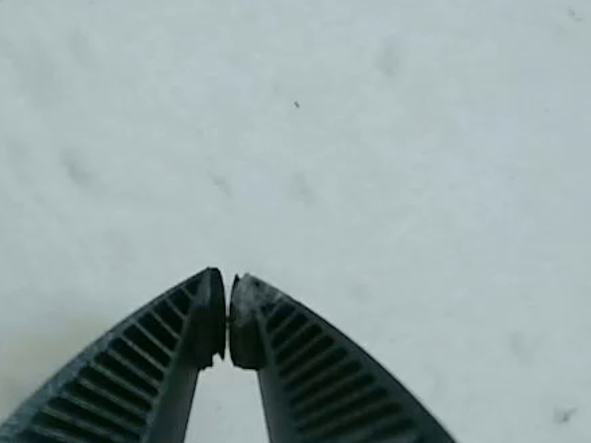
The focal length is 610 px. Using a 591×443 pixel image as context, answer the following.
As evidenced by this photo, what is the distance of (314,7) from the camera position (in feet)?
0.686

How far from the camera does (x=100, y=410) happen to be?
3.70 inches

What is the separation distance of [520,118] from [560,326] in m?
0.073

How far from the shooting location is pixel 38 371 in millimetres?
156

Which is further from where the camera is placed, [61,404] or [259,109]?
[259,109]

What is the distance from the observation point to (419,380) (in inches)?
7.21

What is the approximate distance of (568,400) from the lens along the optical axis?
0.638 ft

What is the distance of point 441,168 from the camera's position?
207 millimetres

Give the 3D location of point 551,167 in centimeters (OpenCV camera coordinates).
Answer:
(8.9, -1.9, 21.9)

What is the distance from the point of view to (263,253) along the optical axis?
0.181 m

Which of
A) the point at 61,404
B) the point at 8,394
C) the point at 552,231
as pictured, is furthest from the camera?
the point at 552,231

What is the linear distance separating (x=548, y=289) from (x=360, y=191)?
6.9 cm

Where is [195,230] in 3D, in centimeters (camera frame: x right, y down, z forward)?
(-2.9, 0.3, 17.7)

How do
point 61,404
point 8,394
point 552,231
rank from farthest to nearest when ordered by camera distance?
point 552,231 > point 8,394 > point 61,404

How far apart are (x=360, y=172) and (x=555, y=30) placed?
0.104 m

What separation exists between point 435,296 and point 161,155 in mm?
95

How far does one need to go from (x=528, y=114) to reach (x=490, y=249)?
55 mm

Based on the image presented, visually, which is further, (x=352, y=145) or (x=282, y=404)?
(x=352, y=145)

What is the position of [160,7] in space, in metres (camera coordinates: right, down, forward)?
(-0.044, -0.070, 0.196)

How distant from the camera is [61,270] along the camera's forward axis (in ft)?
0.540

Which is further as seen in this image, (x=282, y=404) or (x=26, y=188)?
(x=26, y=188)

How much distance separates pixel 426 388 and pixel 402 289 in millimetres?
30

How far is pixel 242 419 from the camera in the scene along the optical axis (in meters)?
0.169
